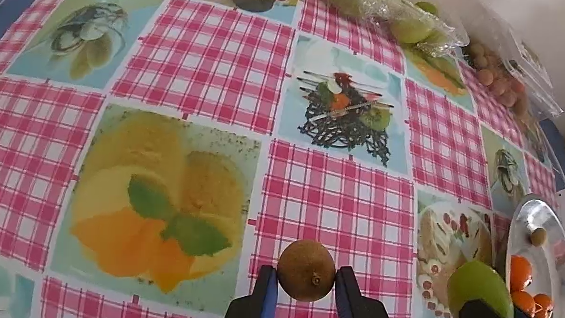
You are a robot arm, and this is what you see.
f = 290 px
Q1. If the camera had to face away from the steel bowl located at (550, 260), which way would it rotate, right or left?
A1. left

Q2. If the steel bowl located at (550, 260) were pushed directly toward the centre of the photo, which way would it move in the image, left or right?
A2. left

